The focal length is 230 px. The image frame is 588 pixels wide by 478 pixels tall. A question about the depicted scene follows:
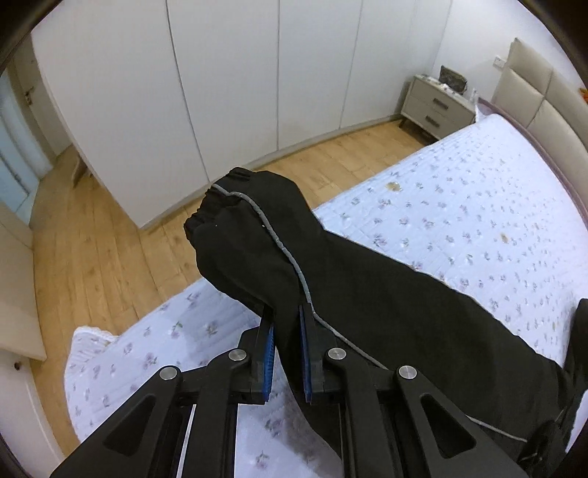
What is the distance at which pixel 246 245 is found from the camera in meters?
0.115

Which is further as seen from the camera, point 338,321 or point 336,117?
point 336,117

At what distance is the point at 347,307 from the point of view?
16.4cm

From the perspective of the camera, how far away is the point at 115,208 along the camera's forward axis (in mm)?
893

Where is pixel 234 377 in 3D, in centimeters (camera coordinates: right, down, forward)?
(-1.9, 4.3, 6.7)

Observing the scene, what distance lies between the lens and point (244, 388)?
6.3 centimetres

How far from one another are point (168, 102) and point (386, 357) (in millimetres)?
783

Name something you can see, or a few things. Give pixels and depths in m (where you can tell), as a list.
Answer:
- beige padded headboard (544, 110)
- elastic cuff (224, 199): 0.125 m
- grey nightstand (436, 107): 0.985 m
- bed (478, 206): 0.252 m

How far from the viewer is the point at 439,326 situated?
0.165 meters

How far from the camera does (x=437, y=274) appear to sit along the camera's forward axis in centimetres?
20.3

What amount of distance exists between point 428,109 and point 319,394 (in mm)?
1620

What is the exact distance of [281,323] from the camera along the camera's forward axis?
102mm

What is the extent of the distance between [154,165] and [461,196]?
2.795 ft

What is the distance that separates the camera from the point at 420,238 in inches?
8.77

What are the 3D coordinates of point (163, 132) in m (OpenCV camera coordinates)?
(-0.410, -0.383, 0.582)

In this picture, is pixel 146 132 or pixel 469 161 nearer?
pixel 469 161

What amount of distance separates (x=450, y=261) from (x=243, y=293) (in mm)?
223

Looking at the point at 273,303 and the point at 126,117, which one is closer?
the point at 273,303
